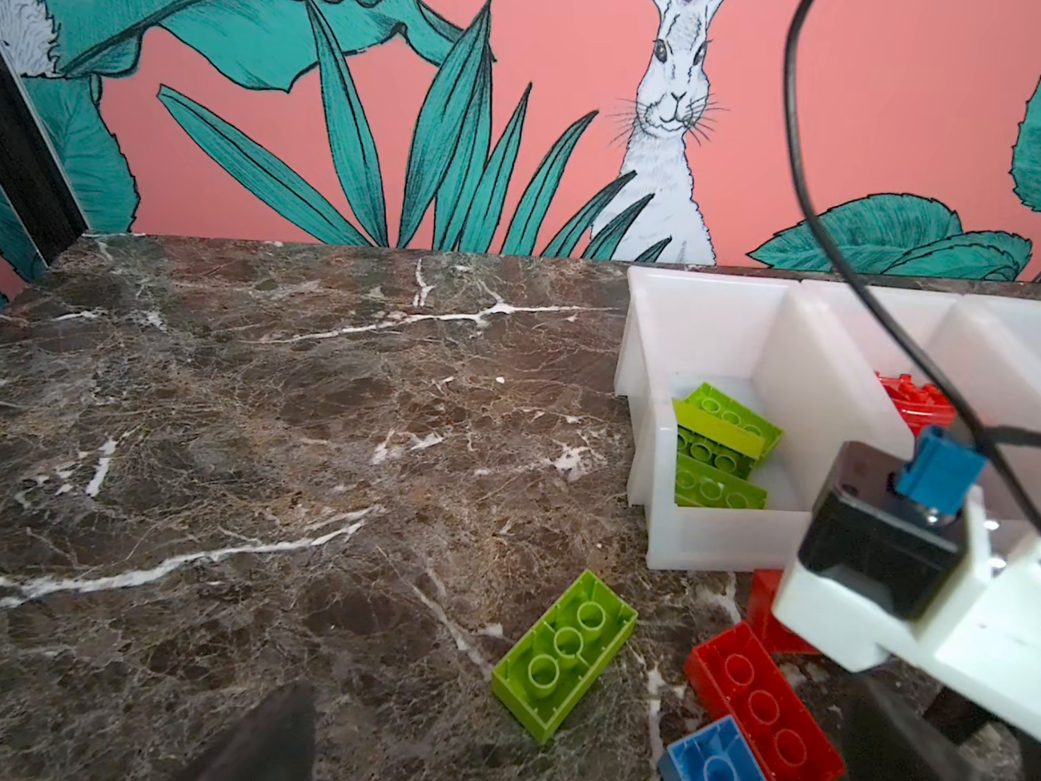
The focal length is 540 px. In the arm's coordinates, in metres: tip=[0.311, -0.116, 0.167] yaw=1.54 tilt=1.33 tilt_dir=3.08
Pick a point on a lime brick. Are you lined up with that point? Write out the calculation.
Lime brick: at (564, 654)
Where the gripper would land if lowered straight down: below the picture
Error right in the picture ≈ 0.017 m
Error up in the picture ≈ 0.080 m
Picture right, in the arm's axes = (cos(yaw), sin(yaw)) = (cos(1.54), sin(1.54)) = (0.031, 1.000)
Picture up, in the arm's axes = (-sin(yaw), cos(yaw)) = (-1.000, 0.031)
Move = error right × picture right + error up × picture up = 0.017 × (0.031, 1.000) + 0.080 × (-1.000, 0.031) = (-0.079, 0.019) m
Target = tip + move = (0.311, -0.116) + (-0.079, 0.019) = (0.232, -0.097) m
Distance to move = √((-0.079)² + 0.019²) = 0.081 m
Lined up (within 0.02 m)? 0.081 ≥ 0.02, so no
